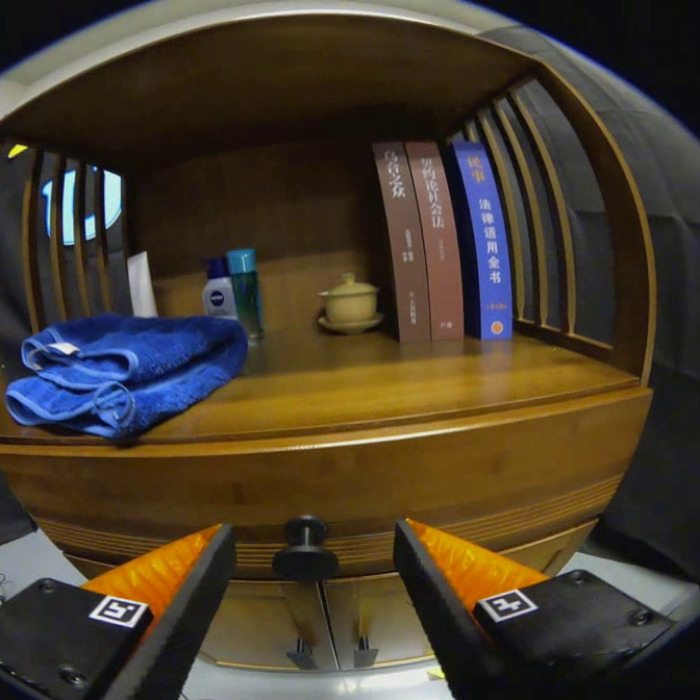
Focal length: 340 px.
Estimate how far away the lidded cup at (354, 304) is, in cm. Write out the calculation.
Actual size ≈ 6.7 cm
Opposite edges: (322, 304), (376, 304)
Size in the image = 376 - 322 = 54 px
Distance = focal length × actual size / size in the image = 340 × 6.7 / 54 = 42.2 cm
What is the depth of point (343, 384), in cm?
24.6
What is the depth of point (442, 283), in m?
0.328
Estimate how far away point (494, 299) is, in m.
0.315
